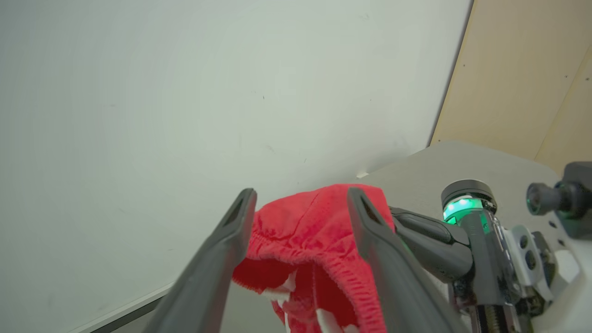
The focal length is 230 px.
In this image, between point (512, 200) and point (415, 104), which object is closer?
point (512, 200)

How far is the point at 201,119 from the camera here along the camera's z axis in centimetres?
57.2

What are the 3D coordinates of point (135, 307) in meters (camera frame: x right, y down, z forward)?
(-0.467, 0.380, 0.632)

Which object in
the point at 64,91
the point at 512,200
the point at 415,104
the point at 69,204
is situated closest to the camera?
the point at 64,91

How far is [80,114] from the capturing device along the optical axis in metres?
0.417

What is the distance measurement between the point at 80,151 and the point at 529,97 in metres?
1.737

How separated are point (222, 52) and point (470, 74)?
1.393 m

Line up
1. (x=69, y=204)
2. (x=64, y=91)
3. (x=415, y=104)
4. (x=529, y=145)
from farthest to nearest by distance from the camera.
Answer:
(x=415, y=104)
(x=529, y=145)
(x=69, y=204)
(x=64, y=91)

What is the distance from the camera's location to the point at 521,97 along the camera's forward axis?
1.091 meters

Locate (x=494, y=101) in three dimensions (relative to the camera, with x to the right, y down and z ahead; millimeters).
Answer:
(1092, -412, 1208)

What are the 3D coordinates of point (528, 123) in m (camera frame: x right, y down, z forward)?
(1.118, -0.254, 1.037)

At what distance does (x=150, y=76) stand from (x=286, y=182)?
1.743 feet

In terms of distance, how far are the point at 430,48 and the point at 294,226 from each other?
4.833 feet

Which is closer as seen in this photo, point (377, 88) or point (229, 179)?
point (229, 179)

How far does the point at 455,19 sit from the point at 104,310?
2.041 metres

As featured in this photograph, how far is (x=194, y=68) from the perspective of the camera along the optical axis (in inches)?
20.43

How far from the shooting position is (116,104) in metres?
0.449

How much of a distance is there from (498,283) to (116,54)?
2.075 ft

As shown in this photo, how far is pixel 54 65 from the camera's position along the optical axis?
1.210ft

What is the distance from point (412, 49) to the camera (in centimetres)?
108.6

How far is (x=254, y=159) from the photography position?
72.4 cm

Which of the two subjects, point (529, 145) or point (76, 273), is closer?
point (76, 273)

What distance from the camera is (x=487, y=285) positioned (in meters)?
0.141
